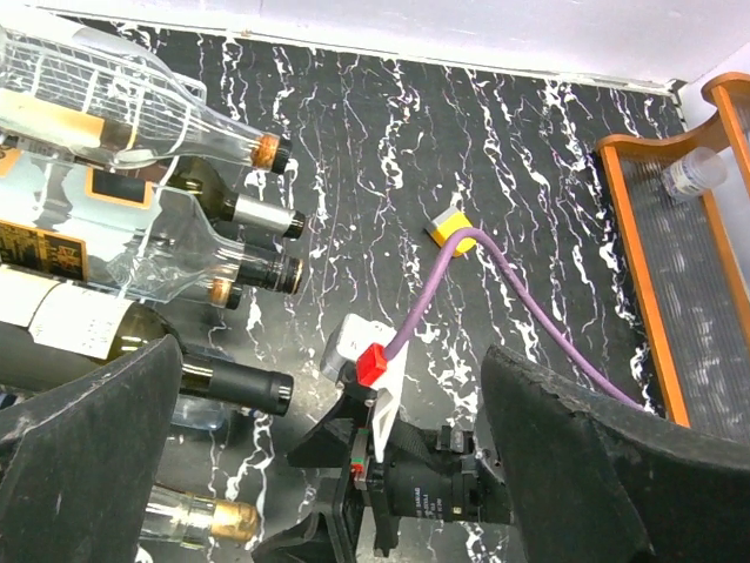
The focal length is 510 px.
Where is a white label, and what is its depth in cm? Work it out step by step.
Location: (79, 315)
Endpoints: (37, 309), (117, 330)
Size in the image = √((117 - 37)² + (330 - 309)²) = 83 px
Real size ≈ 4.7 cm
Distance from the camera = focal length × real size / size in the image = 510 × 4.7 / 83 = 28.9 cm
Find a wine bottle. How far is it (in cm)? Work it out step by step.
Location: (20, 69)
Endpoints: (76, 153), (115, 36)
Size in the image = √((115 - 76)² + (153 - 36)²) = 123 px
Real size ≈ 9.1 cm
Distance from the camera = focal length × real size / size in the image = 510 × 9.1 / 123 = 37.7 cm
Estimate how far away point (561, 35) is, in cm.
72.3
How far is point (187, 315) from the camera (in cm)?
49.5
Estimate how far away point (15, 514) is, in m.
0.074
